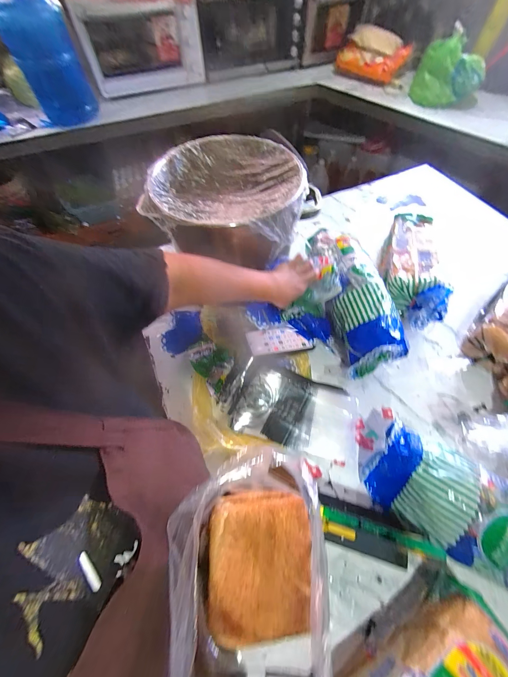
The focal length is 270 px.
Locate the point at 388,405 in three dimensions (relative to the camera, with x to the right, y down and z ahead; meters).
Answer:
(0.300, 0.149, 0.606)

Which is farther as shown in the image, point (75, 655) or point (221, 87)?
point (221, 87)

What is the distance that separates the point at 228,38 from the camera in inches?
61.55

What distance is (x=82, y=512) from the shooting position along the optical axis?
0.625 feet

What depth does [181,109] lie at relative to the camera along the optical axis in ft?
5.211

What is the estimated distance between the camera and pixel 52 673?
0.151 meters

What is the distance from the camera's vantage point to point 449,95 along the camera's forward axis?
4.837ft

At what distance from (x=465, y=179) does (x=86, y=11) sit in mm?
2114

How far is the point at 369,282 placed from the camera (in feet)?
1.962

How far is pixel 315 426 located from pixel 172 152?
2.183ft

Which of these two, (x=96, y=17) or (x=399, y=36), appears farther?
(x=399, y=36)

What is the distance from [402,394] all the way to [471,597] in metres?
0.332

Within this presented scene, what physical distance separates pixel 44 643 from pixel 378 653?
1.447 feet

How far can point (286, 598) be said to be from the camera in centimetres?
26.3

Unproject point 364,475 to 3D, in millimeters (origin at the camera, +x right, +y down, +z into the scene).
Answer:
(208, 260, 513)

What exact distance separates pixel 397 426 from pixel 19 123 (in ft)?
7.008

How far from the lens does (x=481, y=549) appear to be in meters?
0.386

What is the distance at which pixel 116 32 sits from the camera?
4.609 ft

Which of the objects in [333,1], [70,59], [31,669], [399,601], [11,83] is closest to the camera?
[31,669]

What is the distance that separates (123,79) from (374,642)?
2.369 meters

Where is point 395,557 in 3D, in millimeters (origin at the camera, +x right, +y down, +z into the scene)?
(246, 381, 471)

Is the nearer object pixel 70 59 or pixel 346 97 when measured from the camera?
pixel 70 59

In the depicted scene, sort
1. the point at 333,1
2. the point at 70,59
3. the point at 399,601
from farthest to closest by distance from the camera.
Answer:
the point at 333,1
the point at 70,59
the point at 399,601
